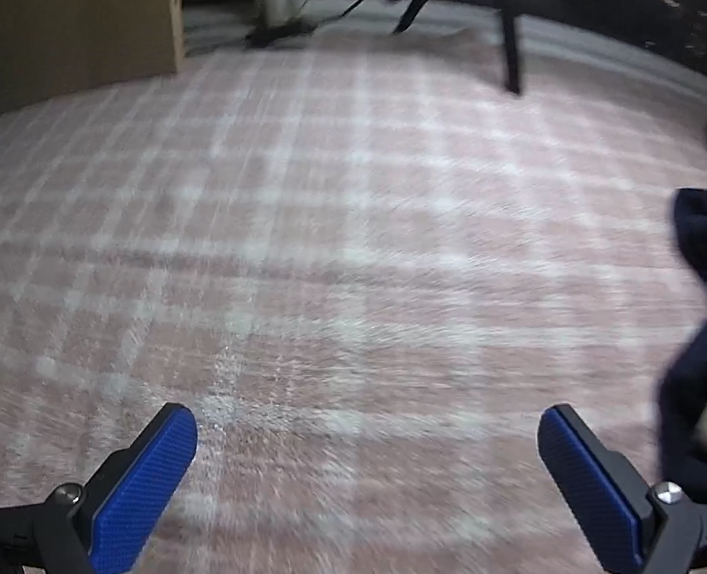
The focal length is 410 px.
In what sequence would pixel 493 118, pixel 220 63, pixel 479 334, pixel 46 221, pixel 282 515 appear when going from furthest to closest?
pixel 220 63
pixel 493 118
pixel 46 221
pixel 479 334
pixel 282 515

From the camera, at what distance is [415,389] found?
0.389 ft

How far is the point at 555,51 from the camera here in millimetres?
339

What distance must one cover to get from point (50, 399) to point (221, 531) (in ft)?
0.26

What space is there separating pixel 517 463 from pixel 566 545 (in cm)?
2.9

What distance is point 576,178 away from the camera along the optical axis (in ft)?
0.62

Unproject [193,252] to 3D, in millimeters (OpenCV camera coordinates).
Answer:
(-64, -14, 156)

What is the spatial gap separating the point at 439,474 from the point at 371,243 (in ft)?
0.29

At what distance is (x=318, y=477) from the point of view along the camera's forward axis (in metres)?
0.10

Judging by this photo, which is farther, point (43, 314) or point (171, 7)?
point (171, 7)

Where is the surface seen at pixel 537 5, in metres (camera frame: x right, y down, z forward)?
(0.206, -0.322, 0.353)

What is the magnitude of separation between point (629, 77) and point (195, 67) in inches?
16.77

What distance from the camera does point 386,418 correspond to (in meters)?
0.11

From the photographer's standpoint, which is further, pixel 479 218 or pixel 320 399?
pixel 479 218

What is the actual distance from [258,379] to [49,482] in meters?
0.08

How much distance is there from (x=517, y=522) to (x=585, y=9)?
514 mm

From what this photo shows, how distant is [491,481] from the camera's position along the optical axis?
0.10 meters

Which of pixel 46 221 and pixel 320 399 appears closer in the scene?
pixel 320 399

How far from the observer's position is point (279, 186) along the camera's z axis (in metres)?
0.18

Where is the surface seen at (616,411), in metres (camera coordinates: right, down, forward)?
(0.085, 0.040, 0.109)

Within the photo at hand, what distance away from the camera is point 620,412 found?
10.9 centimetres

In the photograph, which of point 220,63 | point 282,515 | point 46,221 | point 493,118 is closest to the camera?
point 282,515

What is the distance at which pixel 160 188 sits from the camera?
18.5cm
